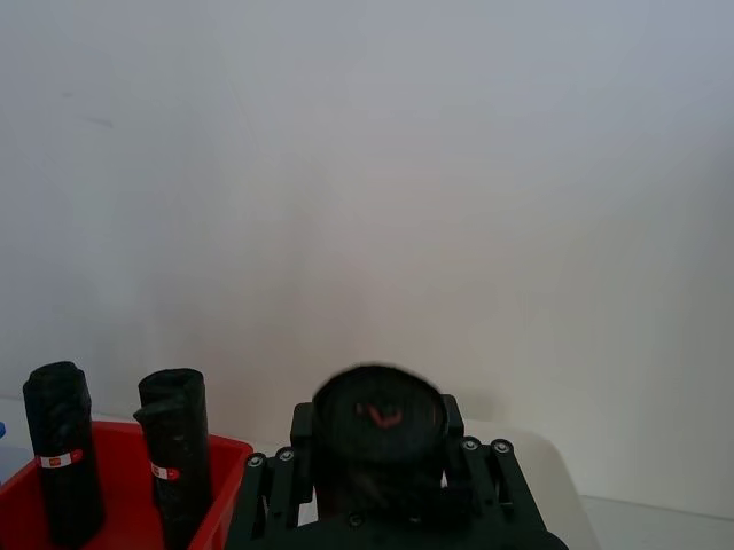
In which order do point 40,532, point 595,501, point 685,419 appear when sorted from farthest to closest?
point 595,501 > point 685,419 > point 40,532

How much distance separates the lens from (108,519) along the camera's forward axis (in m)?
0.41

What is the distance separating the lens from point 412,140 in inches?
16.28

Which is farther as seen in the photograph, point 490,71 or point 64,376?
point 490,71

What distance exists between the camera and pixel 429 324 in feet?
1.52

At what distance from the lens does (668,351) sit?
1.404 feet

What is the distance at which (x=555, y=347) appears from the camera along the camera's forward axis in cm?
44.7

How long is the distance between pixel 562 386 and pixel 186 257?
0.42 metres

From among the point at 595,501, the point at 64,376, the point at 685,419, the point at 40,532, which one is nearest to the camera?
the point at 64,376

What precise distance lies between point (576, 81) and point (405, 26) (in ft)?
0.50

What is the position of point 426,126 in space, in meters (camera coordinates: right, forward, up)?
(0.055, 0.408, 0.135)

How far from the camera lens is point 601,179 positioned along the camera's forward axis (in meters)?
0.40

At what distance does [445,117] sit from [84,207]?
1.282 feet

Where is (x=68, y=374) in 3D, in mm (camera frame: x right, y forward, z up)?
(-233, 351, -77)

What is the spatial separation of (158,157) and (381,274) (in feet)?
0.84

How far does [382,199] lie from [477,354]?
0.18 meters

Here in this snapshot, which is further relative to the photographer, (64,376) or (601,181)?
(601,181)

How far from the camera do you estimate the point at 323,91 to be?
414 millimetres

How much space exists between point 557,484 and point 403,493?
0.31 meters

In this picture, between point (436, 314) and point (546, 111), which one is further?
point (436, 314)

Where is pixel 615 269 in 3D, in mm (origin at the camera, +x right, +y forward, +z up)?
(231, 415, 5)

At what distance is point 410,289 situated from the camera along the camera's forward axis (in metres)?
0.46

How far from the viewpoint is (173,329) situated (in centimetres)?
51.1
